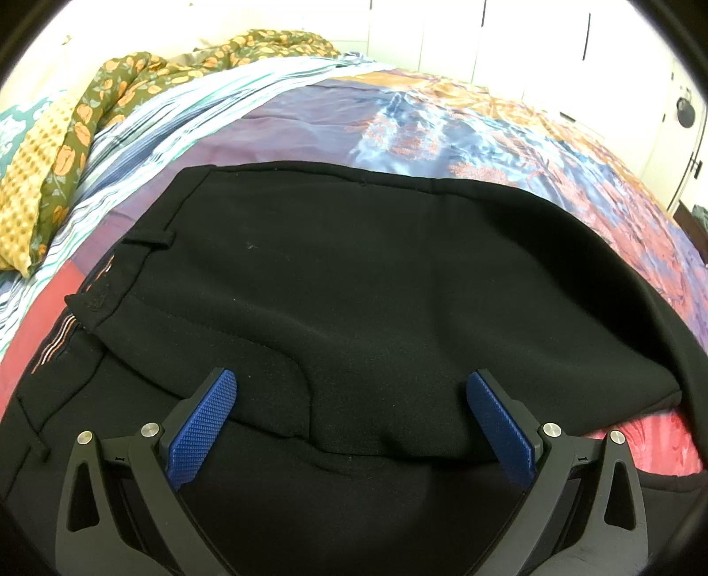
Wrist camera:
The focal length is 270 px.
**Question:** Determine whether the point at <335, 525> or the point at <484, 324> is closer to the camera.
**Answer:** The closer one is the point at <335, 525>.

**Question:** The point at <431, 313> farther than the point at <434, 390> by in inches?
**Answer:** Just about 1.2 inches.

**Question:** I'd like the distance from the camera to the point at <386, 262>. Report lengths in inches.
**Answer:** 6.3 inches, roughly.

